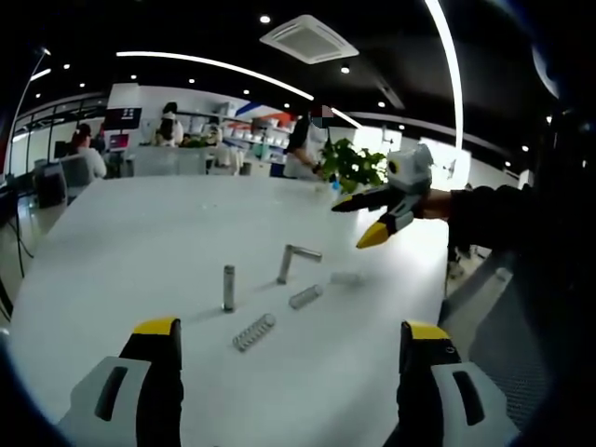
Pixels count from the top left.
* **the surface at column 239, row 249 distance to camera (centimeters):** 34.6
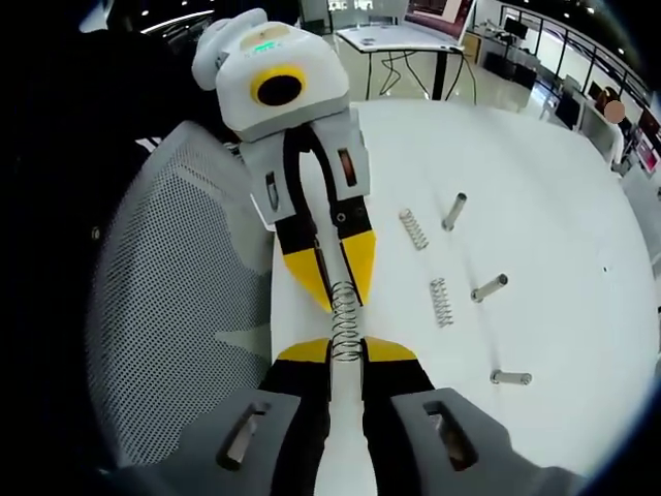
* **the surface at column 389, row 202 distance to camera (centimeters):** 28.0
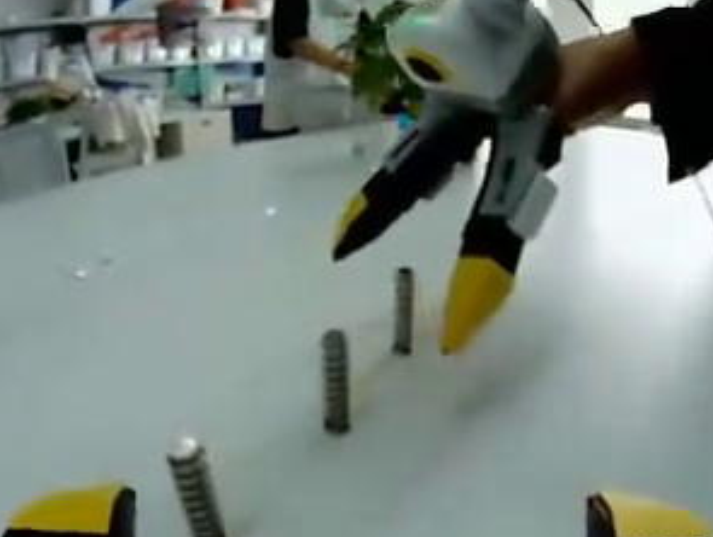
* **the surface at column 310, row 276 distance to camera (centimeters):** 47.4
